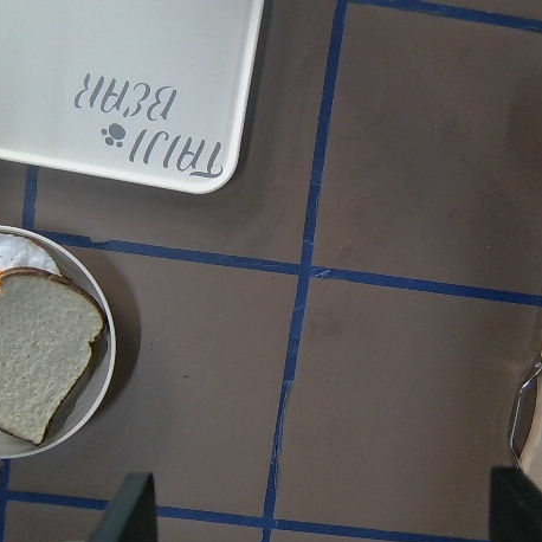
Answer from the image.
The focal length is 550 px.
[request] Determine the axial distance between the fingertips and the bread seen at x=11, y=357. Round it. Answer in a sentence.
[reply] The forward distance from the fingertips along the gripper's axis to the bread seen at x=11, y=357 is 12 inches.
[request] How far across, left or right, is the bread seen at x=11, y=357 from the jaws? Round it. Answer in a sentence.
[reply] Compared with the fingertips, the bread seen at x=11, y=357 sits off to the side by 9 inches left.
